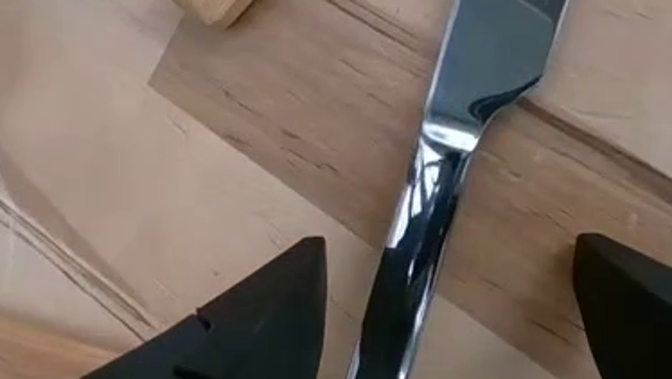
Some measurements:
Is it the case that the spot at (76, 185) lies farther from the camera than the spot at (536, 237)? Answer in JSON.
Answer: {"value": true}
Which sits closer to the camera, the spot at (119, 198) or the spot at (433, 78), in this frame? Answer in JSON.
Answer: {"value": "spot at (433, 78)"}
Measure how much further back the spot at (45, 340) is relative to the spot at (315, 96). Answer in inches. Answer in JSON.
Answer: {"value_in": 1.2}
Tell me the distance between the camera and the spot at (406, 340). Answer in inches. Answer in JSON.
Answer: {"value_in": 4.3}
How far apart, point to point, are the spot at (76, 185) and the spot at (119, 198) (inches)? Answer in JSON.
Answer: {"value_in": 0.5}
